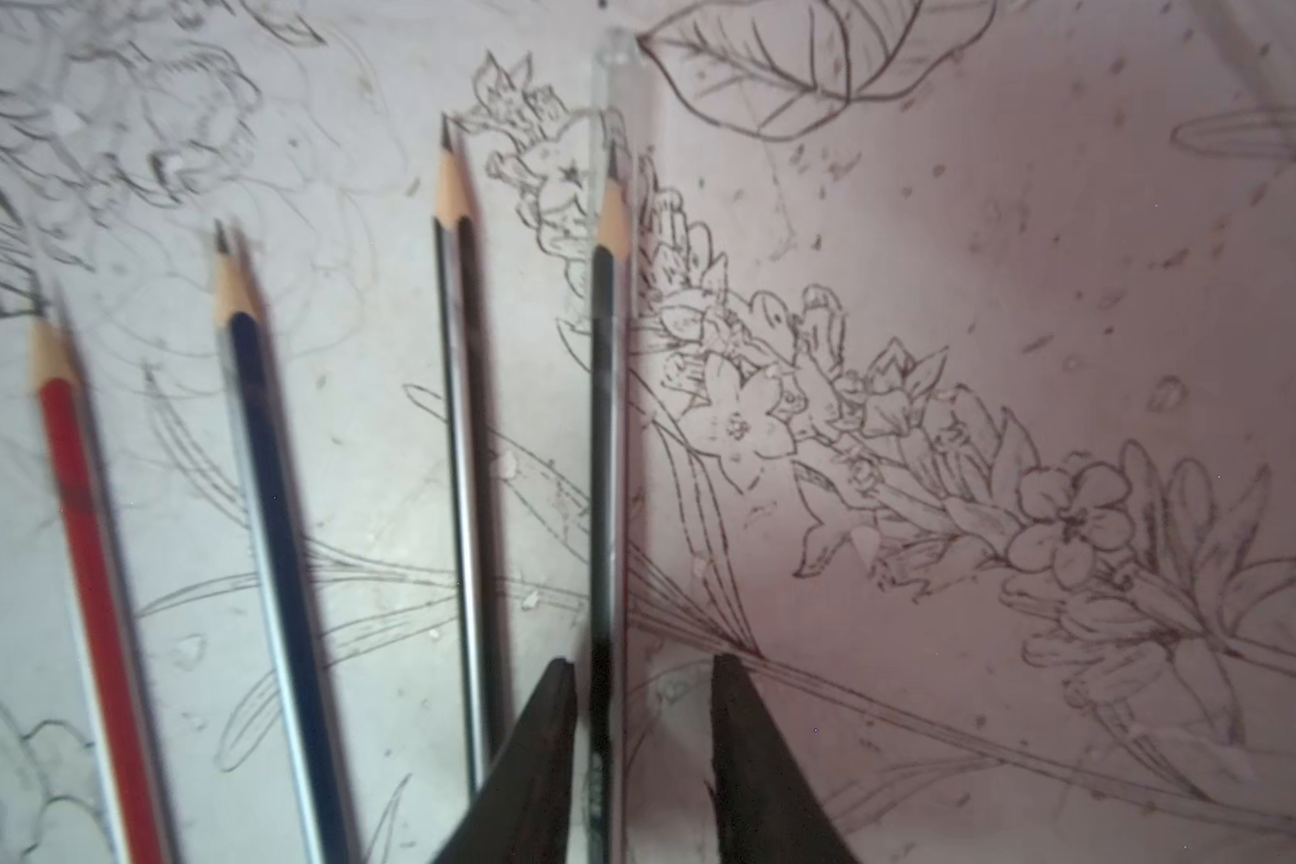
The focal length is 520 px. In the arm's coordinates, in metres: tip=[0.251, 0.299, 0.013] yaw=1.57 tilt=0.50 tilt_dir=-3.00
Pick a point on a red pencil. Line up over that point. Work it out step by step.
Red pencil: pixel (87, 516)
Spot straight below the gripper: (644, 679)
Error right in the picture: about -0.114 m
Error up in the picture: about 0.027 m
Picture right, in the arm's axes = (cos(yaw), sin(yaw)) = (cos(1.57), sin(1.57)) = (0.001, 1.000)
Picture up, in the arm's axes = (-sin(yaw), cos(yaw)) = (-1.000, 0.001)
Move = error right * picture right + error up * picture up = -0.114 * (0.001, 1.000) + 0.027 * (-1.000, 0.001) = (-0.027, -0.114) m
Goal = tip + move = (0.251, 0.299) + (-0.027, -0.114) = (0.224, 0.185) m
Distance to move = sqrt((-0.027)^2 + (-0.114)^2) = 0.117 m
Lined up before the move (within 0.02 m)? 0.117 >= 0.02, so no
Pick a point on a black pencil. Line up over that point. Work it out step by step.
Black pencil: pixel (465, 460)
Spot straight below the gripper: (644, 679)
Error right in the picture: about -0.035 m
Error up in the picture: about 0.038 m
Picture right, in the arm's axes = (cos(yaw), sin(yaw)) = (cos(1.57), sin(1.57)) = (0.001, 1.000)
Picture up, in the arm's axes = (-sin(yaw), cos(yaw)) = (-1.000, 0.001)
Move = error right * picture right + error up * picture up = -0.035 * (0.001, 1.000) + 0.038 * (-1.000, 0.001) = (-0.038, -0.035) m
Goal = tip + move = (0.251, 0.299) + (-0.038, -0.035) = (0.213, 0.264) m
Distance to move = sqrt((-0.038)^2 + (-0.035)^2) = 0.052 m
Lined up before the move (within 0.02 m)? 0.052 >= 0.02, so no
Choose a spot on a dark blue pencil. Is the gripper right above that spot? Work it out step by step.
Dark blue pencil: pixel (276, 516)
Spot straight below the gripper: (644, 679)
Error right in the picture: about -0.073 m
Error up in the picture: about 0.028 m
Picture right, in the arm's axes = (cos(yaw), sin(yaw)) = (cos(1.57), sin(1.57)) = (0.001, 1.000)
Picture up, in the arm's axes = (-sin(yaw), cos(yaw)) = (-1.000, 0.001)
Move = error right * picture right + error up * picture up = -0.073 * (0.001, 1.000) + 0.028 * (-1.000, 0.001) = (-0.028, -0.073) m
Goal = tip + move = (0.251, 0.299) + (-0.028, -0.073) = (0.223, 0.226) m
Distance to move = sqrt((-0.028)^2 + (-0.073)^2) = 0.078 m
Lined up (within 0.02 m)? 0.078 >= 0.02, so no
